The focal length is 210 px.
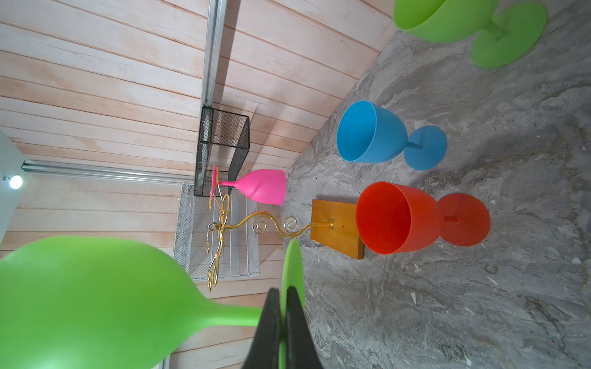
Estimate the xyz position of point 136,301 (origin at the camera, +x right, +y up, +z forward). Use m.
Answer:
(-0.071, -0.056, 0.102)

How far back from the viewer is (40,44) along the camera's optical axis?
45.0cm

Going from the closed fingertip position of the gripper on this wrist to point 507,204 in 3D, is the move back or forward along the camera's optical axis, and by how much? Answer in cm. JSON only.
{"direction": "forward", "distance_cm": 17.4}

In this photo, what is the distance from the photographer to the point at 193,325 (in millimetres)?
109

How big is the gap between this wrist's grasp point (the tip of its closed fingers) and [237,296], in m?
0.85

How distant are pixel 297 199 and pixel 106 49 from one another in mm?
679

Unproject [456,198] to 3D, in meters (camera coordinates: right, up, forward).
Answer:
(0.273, -0.025, 0.319)

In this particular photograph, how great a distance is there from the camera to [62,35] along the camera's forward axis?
439 mm

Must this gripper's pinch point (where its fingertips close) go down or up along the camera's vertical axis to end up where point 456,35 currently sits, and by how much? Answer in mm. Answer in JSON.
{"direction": "up", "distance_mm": 211}

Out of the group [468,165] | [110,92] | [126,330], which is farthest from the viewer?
[110,92]

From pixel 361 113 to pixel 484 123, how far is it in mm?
171

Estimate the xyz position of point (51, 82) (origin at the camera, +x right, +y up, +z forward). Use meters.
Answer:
(-0.584, 0.236, 0.522)

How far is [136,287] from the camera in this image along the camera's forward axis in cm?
10.5

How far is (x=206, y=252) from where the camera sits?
2.783 feet

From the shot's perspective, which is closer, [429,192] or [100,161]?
[429,192]

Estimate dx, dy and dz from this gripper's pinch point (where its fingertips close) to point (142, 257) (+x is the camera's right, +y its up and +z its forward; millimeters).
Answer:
(-77, 10, 22)

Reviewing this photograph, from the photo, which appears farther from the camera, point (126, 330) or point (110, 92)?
point (110, 92)

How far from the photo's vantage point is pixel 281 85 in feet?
1.91

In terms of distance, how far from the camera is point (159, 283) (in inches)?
4.35

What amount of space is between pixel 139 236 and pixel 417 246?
89.9 centimetres

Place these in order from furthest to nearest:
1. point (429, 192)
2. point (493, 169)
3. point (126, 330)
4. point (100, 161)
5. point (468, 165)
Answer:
1. point (100, 161)
2. point (429, 192)
3. point (468, 165)
4. point (493, 169)
5. point (126, 330)

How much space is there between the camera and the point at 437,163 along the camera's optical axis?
0.35 metres

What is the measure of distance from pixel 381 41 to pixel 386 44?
0.01m

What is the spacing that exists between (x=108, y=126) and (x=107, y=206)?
1.013 ft

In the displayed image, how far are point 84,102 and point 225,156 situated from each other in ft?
1.42

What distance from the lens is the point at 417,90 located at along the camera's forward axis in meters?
0.40

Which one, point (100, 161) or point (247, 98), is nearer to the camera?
point (247, 98)
